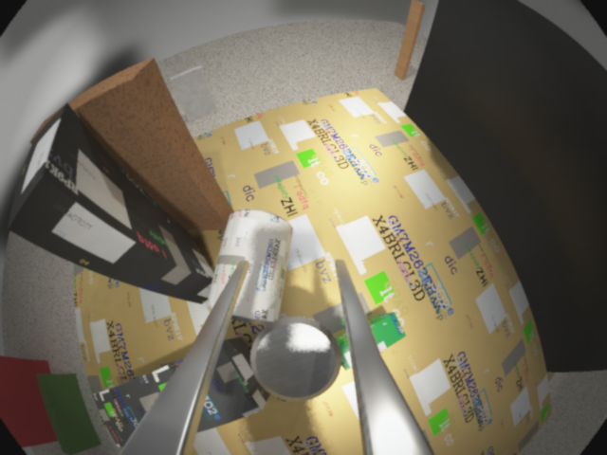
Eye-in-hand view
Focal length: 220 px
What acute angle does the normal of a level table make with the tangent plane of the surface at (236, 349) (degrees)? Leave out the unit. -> 0
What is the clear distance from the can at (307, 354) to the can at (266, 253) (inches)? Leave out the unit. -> 0.2
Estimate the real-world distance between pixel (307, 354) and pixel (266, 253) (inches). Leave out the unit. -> 4.4
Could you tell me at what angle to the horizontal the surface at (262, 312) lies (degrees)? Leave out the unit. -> 44
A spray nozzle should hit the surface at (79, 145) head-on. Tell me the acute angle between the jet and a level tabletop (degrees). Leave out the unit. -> 0
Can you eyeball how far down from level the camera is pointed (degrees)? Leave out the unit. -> 66
